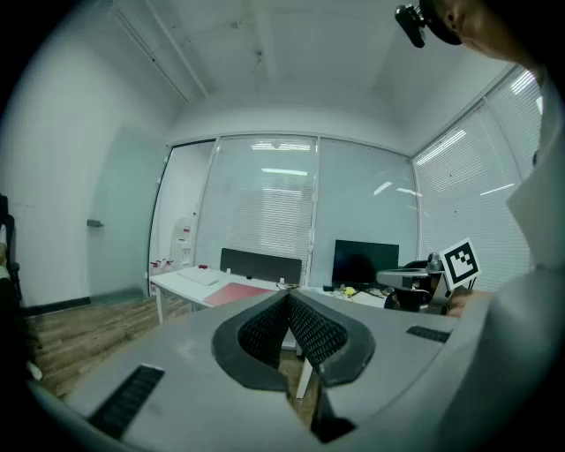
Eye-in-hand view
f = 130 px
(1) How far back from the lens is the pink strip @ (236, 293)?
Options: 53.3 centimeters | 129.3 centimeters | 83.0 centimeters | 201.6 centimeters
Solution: 83.0 centimeters
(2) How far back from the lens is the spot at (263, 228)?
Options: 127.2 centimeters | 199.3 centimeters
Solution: 127.2 centimeters
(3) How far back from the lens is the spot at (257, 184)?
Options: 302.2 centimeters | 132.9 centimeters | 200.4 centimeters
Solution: 132.9 centimeters
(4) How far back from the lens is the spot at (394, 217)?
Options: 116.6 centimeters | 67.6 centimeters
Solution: 116.6 centimeters
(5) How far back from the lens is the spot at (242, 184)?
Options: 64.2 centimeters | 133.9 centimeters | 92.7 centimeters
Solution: 133.9 centimeters
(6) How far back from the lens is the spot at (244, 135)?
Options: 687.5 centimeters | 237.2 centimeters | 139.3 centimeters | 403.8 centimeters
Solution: 139.3 centimeters
